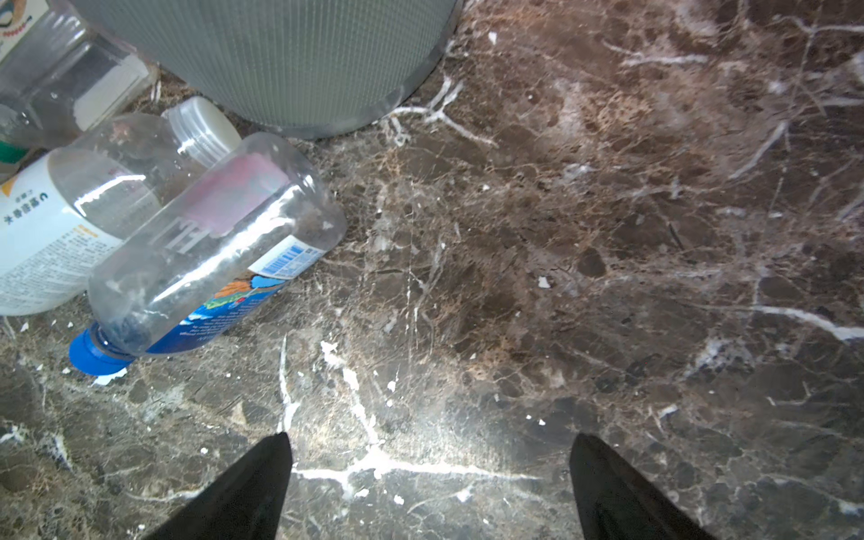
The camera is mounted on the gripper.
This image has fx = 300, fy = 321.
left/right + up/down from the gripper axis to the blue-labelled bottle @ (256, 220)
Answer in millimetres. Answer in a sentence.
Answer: Aligning the claw with the blue-labelled bottle @ (256, 220) in gripper coordinates takes 86 millimetres to the left and 43 millimetres up.
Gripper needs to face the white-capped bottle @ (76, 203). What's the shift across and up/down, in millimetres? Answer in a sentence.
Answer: Shift 198 millimetres to the left and 46 millimetres up.
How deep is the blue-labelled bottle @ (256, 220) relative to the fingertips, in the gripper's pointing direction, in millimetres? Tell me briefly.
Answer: The blue-labelled bottle @ (256, 220): 91 millimetres.
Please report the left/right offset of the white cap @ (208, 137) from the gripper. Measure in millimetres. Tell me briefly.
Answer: Maybe 130 millimetres to the left.
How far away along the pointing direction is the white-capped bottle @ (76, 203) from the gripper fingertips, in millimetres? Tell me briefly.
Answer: Estimated 113 millimetres.
